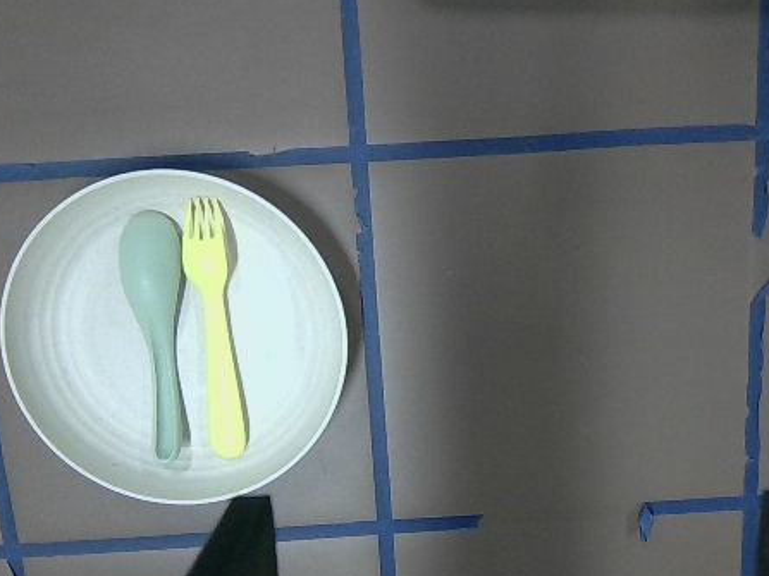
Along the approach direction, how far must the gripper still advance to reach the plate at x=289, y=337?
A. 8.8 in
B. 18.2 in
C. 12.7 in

C. 12.7 in

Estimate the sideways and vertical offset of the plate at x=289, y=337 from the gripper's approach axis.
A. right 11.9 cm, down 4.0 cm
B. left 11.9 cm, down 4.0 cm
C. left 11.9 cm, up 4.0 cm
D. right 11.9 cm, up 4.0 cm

B. left 11.9 cm, down 4.0 cm

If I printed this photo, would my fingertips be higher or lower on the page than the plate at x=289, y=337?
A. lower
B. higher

A. lower

